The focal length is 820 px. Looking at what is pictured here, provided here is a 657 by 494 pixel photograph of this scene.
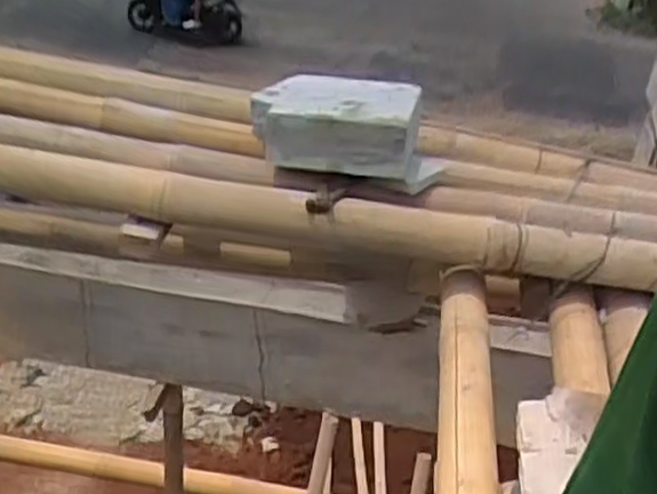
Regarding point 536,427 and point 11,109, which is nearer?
point 536,427

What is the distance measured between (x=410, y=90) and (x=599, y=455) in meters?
0.81

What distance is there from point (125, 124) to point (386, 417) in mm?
1095

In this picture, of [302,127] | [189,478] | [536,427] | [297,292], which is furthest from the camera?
[189,478]

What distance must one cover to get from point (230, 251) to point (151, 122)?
232 mm

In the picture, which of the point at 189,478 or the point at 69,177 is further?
the point at 189,478

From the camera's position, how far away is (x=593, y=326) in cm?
106.4

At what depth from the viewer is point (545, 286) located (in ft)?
3.66

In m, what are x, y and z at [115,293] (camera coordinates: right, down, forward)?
(-0.493, 0.107, 1.913)

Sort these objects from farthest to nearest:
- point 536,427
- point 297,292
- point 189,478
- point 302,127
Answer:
point 189,478, point 297,292, point 302,127, point 536,427

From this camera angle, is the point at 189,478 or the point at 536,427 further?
the point at 189,478

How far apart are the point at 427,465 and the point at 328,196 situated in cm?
197.7

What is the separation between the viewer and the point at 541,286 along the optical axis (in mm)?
1113

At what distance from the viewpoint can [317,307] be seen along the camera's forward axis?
1912mm

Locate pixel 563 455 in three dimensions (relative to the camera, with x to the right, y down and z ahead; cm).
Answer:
(24.8, 22.0, 86.0)

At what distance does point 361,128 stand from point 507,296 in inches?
17.62

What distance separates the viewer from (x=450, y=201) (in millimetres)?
1098

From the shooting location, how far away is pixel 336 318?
1938 mm

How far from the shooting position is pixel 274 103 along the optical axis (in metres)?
1.11

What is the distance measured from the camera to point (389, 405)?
1.98 meters

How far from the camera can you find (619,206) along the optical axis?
1148 mm

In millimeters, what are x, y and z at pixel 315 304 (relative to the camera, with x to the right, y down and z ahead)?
(-29, 134, 1910)

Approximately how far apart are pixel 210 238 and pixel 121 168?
22.8 centimetres
